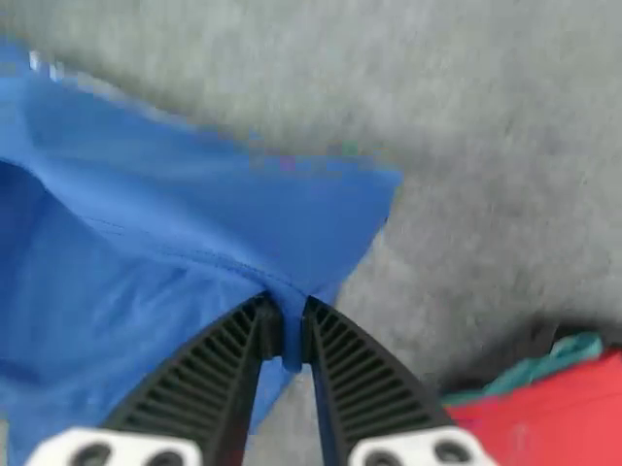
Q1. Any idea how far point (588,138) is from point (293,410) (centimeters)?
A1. Estimated: 25.3 cm.

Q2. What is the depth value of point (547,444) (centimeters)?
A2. Approximately 22.3 cm.

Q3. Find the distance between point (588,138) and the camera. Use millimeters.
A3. It's roughly 280 mm from the lens.

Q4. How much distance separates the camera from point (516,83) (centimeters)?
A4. The depth is 27.5 cm.

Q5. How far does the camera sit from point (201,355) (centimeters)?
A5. 10.2 cm from the camera.

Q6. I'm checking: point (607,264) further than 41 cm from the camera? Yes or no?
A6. no

